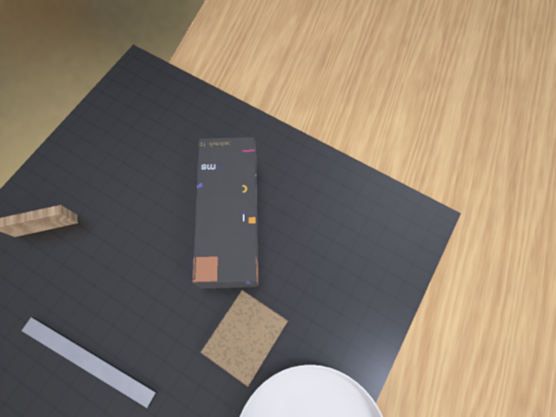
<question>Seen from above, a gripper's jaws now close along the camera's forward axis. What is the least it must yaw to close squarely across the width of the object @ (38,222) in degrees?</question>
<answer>about 14°</answer>
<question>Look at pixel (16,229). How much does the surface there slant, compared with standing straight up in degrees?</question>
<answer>about 0°</answer>
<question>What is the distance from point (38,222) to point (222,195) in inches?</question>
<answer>about 7 inches</answer>
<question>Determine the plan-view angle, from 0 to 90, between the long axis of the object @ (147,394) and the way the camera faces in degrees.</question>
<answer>about 64°</answer>
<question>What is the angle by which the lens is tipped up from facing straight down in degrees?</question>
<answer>about 19°</answer>
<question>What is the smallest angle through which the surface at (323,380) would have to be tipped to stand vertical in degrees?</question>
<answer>about 90°</answer>
